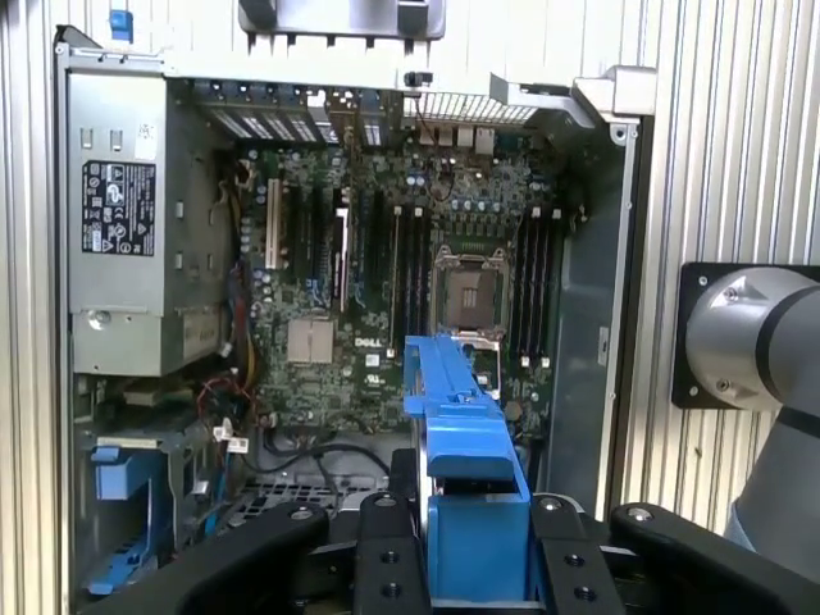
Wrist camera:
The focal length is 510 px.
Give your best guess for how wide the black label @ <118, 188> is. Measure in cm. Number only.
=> 5.1
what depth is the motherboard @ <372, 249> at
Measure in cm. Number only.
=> 50.3
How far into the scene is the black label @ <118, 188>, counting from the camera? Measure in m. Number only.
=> 0.351
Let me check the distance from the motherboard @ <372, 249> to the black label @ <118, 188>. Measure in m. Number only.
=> 0.227
